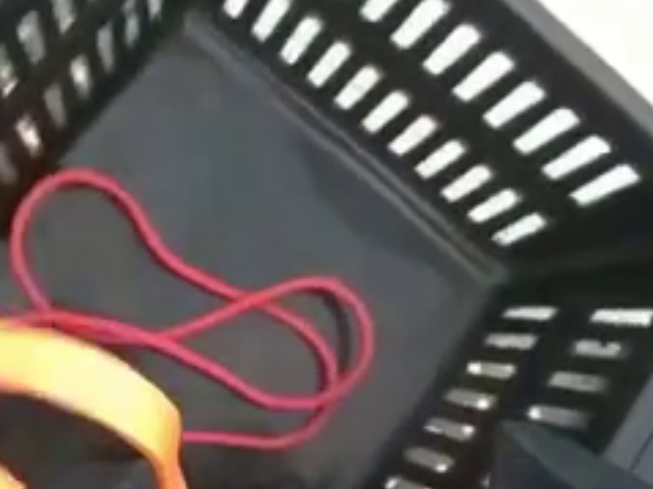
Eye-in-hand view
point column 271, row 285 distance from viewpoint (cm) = 17.0
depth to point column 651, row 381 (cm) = 13.3
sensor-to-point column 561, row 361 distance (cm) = 15.2
